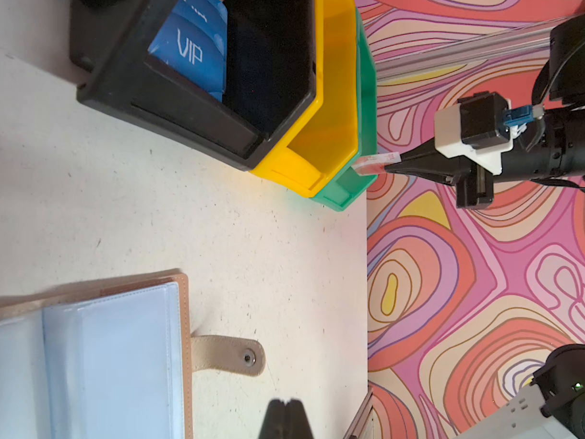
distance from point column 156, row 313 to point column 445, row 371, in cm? I'd say 73.4 cm.
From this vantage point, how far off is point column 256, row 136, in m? Close to 0.211 m.
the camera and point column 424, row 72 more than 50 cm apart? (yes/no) Yes
